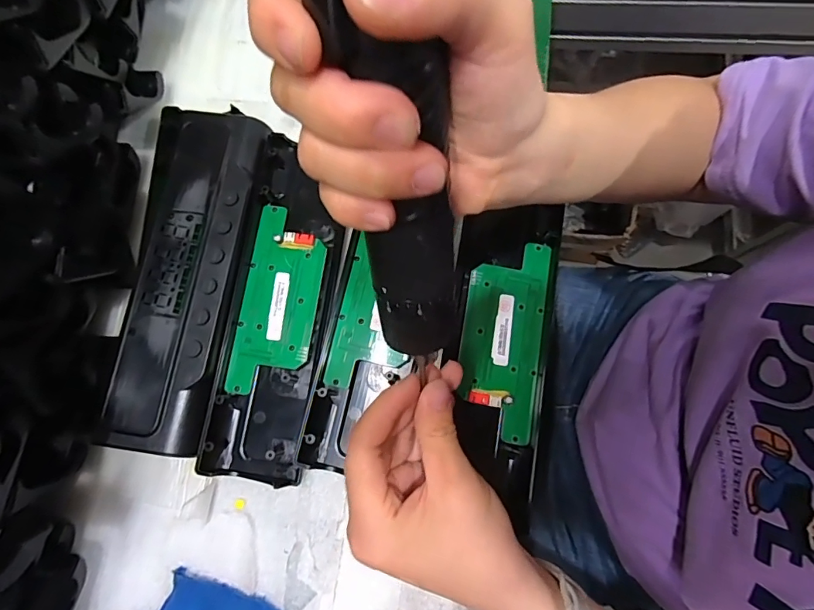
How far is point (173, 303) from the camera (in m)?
0.311
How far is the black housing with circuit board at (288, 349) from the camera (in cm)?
32.7
